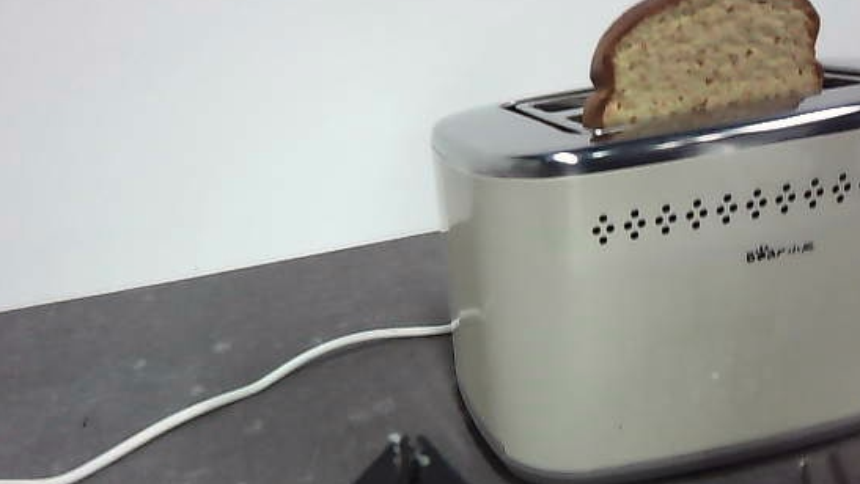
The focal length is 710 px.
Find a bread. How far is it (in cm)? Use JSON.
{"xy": [724, 44], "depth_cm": 31.1}
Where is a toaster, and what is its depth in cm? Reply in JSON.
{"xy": [675, 299], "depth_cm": 31.1}
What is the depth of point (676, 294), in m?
0.310
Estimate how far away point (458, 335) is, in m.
0.424
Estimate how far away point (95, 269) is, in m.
0.733
